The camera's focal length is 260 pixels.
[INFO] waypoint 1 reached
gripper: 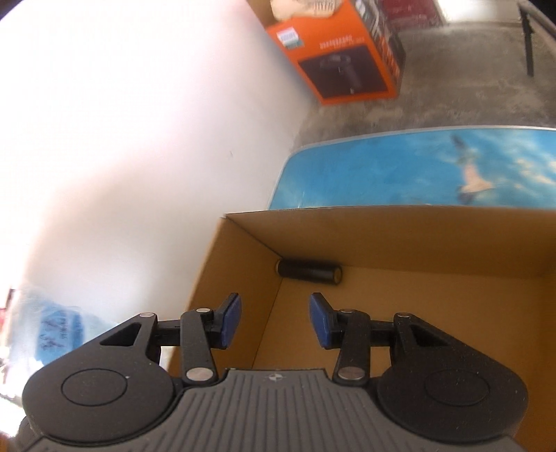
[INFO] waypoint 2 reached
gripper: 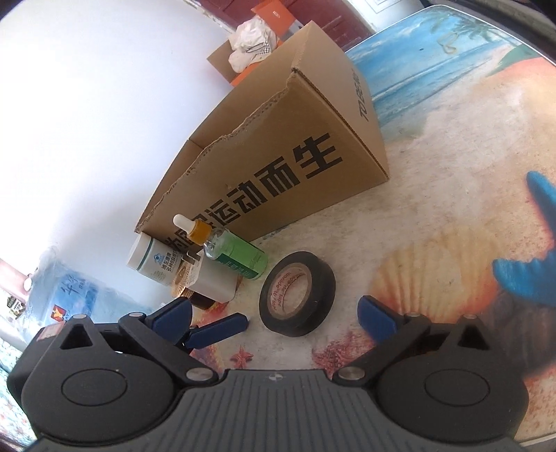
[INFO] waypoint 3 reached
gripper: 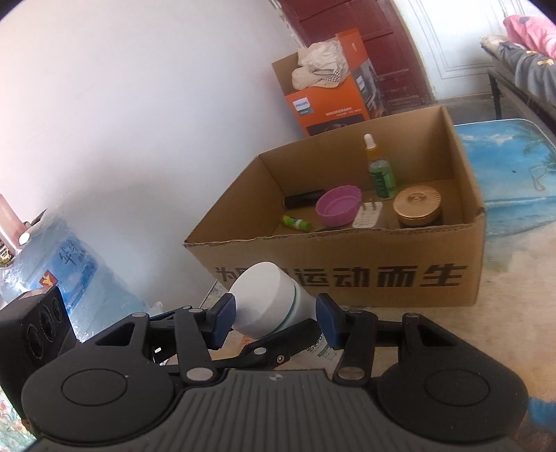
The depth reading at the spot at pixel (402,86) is 1.530 metres.
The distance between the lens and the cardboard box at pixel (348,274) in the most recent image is 0.211 metres.
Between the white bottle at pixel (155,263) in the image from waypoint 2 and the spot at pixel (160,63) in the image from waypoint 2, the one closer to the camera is the white bottle at pixel (155,263) in the image from waypoint 2.
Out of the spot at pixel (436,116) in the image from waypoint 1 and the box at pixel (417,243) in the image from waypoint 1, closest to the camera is the box at pixel (417,243) in the image from waypoint 1.
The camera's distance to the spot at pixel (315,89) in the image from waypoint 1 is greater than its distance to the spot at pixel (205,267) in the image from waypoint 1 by 0.890 metres.
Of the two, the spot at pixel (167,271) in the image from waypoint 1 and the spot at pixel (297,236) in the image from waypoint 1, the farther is the spot at pixel (167,271) in the image from waypoint 1.
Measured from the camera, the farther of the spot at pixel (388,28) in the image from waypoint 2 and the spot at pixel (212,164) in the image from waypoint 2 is the spot at pixel (388,28) in the image from waypoint 2.
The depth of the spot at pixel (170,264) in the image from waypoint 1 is 0.779 metres.
